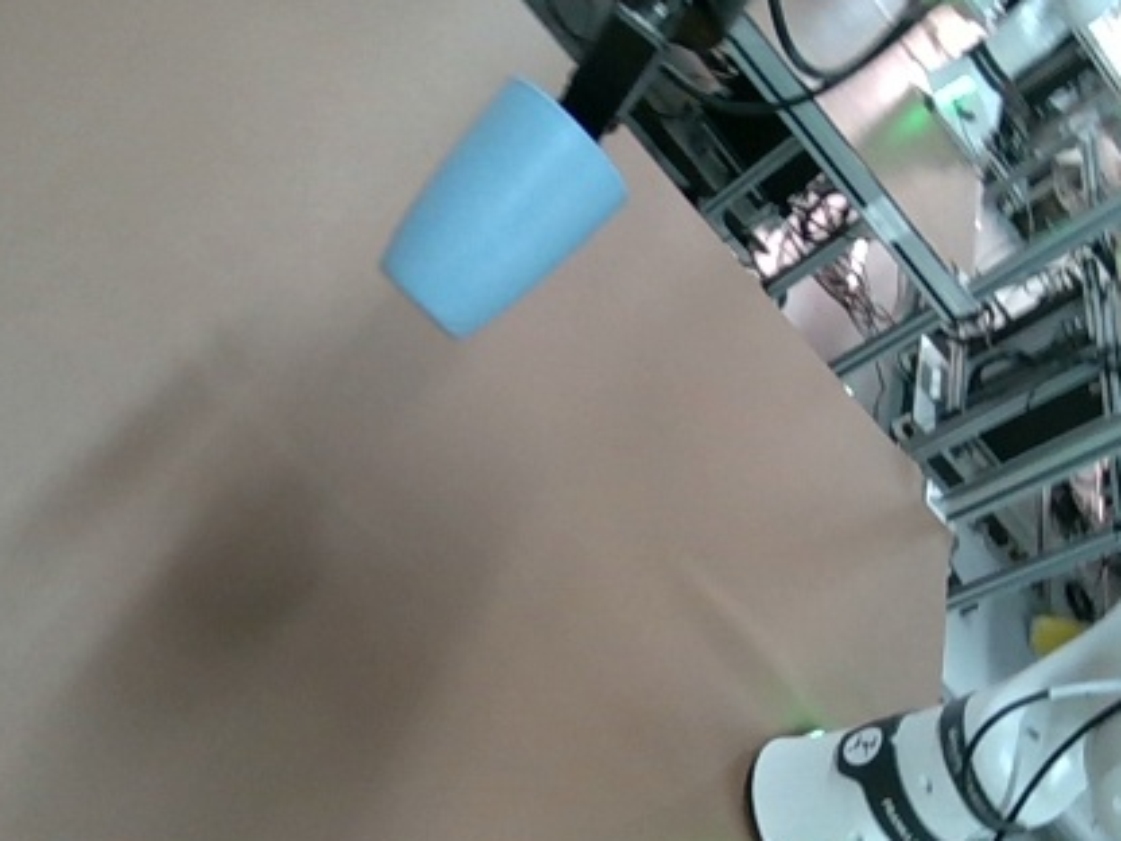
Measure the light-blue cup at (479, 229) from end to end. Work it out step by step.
Real size ≈ 11.1 cm
Endpoints: (411, 298), (581, 128)
Apparent size = √((581 − 411)² + (298 − 128)²) = 240 px
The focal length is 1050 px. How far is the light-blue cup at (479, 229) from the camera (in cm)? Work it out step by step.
Distance = focal length × real size / apparent size = 1050 × 11.1 / 240 = 48.6 cm
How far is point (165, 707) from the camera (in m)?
0.613
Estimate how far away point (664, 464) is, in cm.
105.2
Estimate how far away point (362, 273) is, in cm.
87.2
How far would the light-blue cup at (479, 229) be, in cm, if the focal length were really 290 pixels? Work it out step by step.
Distance = focal length × real size / apparent size = 290 × 11.1 / 240 = 13.4 cm
